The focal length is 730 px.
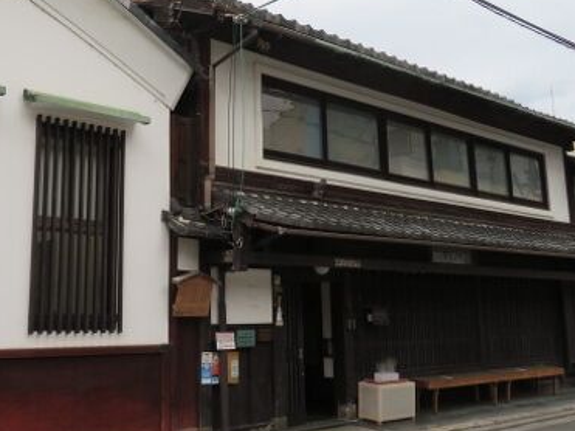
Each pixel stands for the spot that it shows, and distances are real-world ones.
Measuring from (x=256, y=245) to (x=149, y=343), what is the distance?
1966 mm

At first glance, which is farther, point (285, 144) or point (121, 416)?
point (285, 144)

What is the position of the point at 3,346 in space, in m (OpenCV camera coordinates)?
(-3.29, 1.52, 8.26)

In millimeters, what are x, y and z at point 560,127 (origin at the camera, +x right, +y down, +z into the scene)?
(6398, -2087, 17826)

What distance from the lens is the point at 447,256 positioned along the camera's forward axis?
1330 centimetres

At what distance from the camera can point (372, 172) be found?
13367 millimetres

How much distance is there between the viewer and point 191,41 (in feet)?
35.3

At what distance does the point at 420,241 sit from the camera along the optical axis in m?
11.6

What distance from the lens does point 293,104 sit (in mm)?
12186

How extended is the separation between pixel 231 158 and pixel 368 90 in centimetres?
364

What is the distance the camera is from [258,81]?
37.8 ft

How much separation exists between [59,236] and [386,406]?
5.95 meters

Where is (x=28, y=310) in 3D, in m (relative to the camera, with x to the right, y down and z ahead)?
(-3.09, 1.14, 8.52)

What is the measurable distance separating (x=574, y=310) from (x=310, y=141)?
8870 millimetres

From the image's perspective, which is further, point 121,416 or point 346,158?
point 346,158

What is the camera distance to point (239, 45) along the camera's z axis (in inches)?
415

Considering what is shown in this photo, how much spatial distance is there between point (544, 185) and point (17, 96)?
13390mm

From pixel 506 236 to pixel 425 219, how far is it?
217 cm

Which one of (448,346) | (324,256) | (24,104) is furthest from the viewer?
(448,346)

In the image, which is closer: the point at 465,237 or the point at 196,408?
the point at 196,408

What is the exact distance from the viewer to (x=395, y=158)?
14.1 meters

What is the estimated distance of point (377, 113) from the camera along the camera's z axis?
13.7 meters

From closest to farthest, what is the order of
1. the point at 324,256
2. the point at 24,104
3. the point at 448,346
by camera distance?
the point at 24,104 → the point at 324,256 → the point at 448,346
